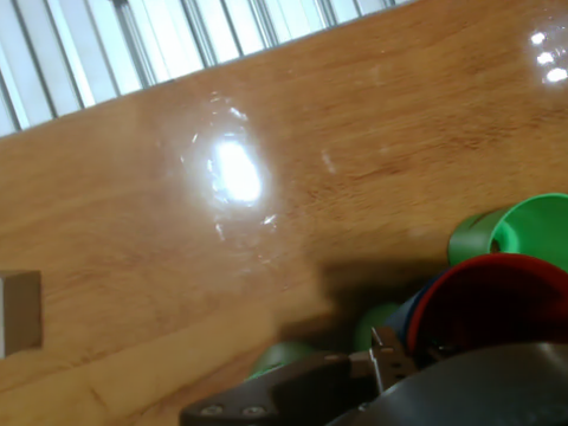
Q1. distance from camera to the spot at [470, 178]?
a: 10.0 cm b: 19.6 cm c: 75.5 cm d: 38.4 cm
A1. d

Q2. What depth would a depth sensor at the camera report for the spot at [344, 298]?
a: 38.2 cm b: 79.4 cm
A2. a

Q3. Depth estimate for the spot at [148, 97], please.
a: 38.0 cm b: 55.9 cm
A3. a

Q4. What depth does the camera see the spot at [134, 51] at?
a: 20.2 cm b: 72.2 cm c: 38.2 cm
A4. c

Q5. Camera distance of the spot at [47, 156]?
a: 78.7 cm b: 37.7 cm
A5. b

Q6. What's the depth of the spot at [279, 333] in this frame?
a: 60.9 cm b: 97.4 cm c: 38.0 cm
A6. c

